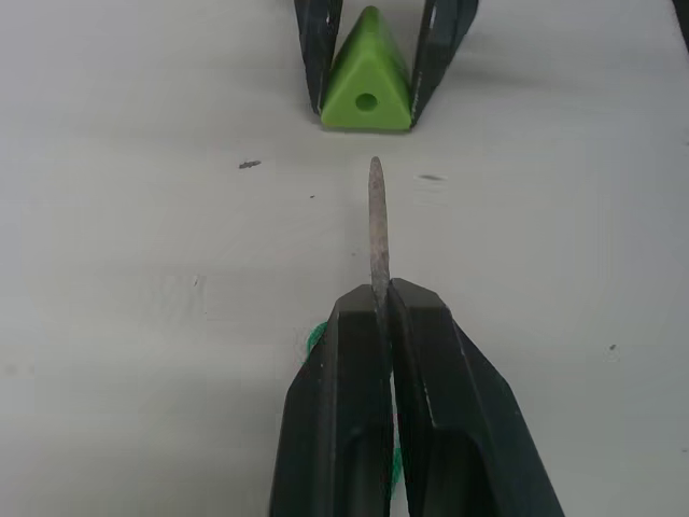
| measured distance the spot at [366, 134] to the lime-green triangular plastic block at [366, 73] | 2.3 centimeters |
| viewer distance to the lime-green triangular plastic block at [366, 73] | 13.6 centimeters |
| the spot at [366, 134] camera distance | 15.4 centimeters |
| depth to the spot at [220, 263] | 13.1 centimeters |
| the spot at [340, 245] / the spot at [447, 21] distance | 7.7 centimeters |
